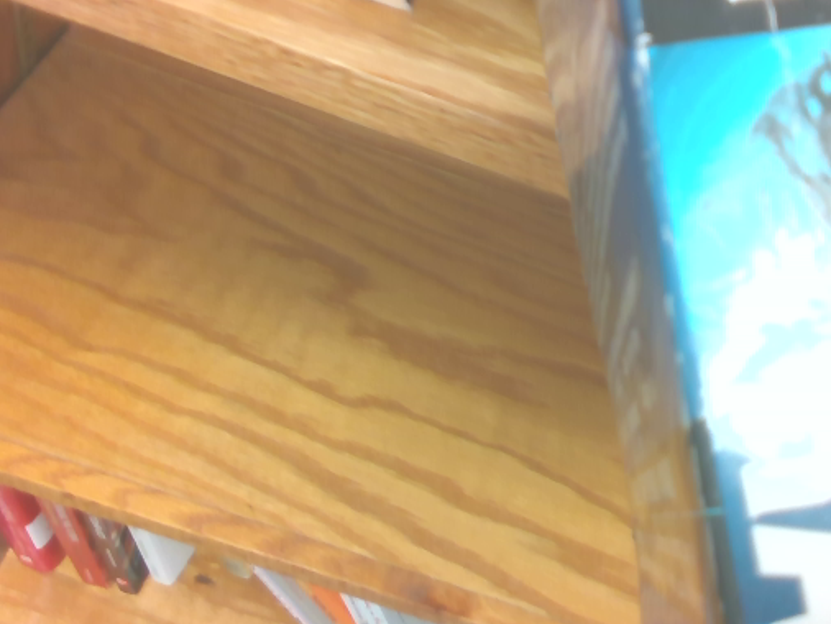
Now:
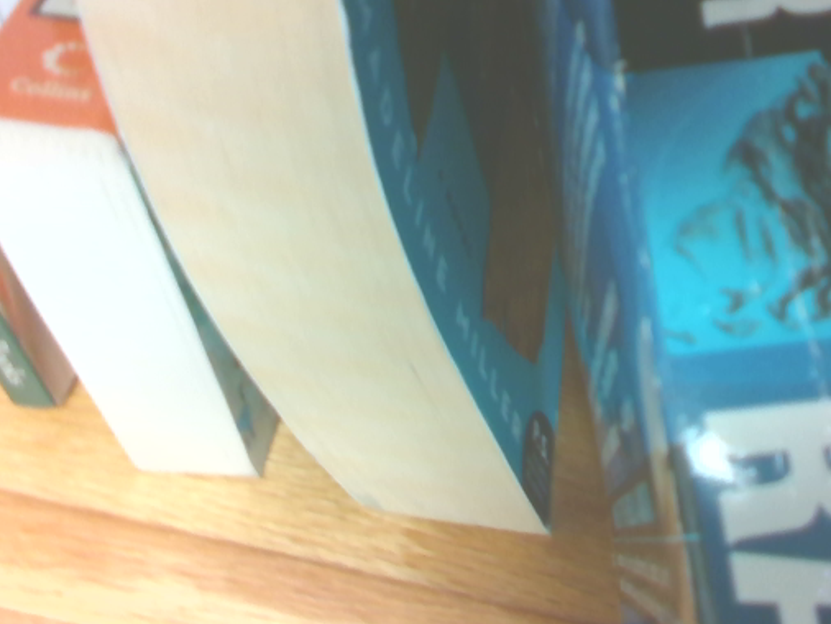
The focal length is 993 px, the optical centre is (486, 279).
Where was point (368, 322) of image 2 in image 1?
out of view
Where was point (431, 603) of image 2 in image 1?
[332, 24]
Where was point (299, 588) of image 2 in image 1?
[252, 1]
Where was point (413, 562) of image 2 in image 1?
[323, 6]
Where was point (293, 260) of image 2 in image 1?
out of view
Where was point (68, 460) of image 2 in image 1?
out of view
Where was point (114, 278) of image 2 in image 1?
out of view
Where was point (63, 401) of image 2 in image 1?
out of view
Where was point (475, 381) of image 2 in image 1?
out of view
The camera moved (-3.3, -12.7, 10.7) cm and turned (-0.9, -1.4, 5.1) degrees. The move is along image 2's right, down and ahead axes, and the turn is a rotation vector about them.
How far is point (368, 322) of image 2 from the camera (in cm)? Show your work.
Same point in image 1: out of view, so can't triangulate
Estimated depth ≈ 13.8 cm
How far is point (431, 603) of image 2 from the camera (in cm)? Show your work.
Same point in image 1: (332, 24)
Lens distortion: small
Without the rotation = (332, 24) rotated by (0.9, 1.4, -5.1) degrees = (333, 22)
Disparity in y = 22 - 603 = -581 px
Pixels from centre = 22 - 279 = -257 px
Depth = (focal length × move down - pixels from centre × move ahead) / disparity = (993 × (-12.7) - (-257) × 10.7) / (-581) = (-12611.1 - (-2749.9)) / (-581) = -9861.2 / (-581) = 17.0 cm
